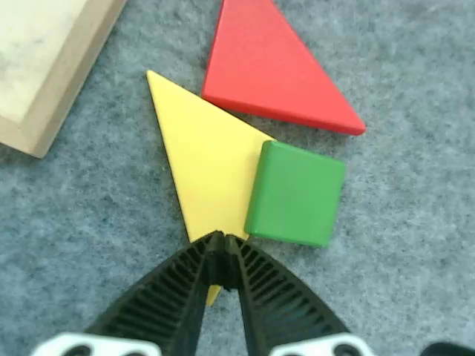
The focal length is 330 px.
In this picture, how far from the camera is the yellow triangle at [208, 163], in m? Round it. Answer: 0.13 metres.
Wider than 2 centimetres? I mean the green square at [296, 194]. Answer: Yes.
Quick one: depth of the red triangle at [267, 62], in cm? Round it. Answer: 14 centimetres.
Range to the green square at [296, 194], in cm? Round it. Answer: 12 centimetres.
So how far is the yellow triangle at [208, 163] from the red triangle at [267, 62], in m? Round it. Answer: 0.05 metres.
